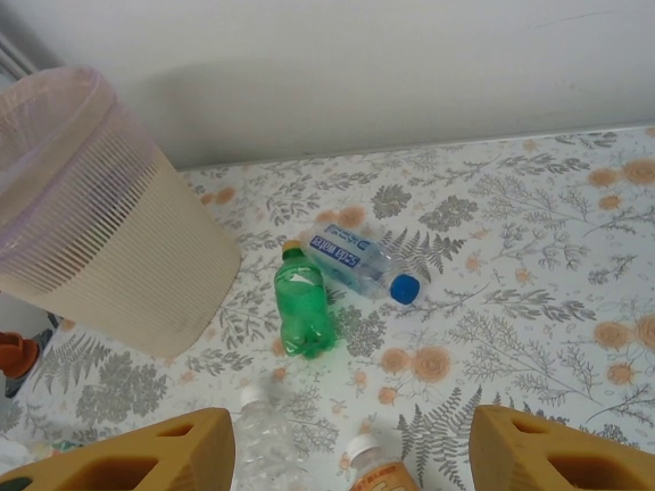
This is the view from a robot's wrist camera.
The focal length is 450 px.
Turn the image a quarter turn counterclockwise. Which of the blue-capped bottle at (351, 258) or the green bottle at (306, 332) would then be further left? the blue-capped bottle
Would the blue cap at (405, 286) have to shift right in the image to move horizontally toward the green bottle at (306, 332)? no
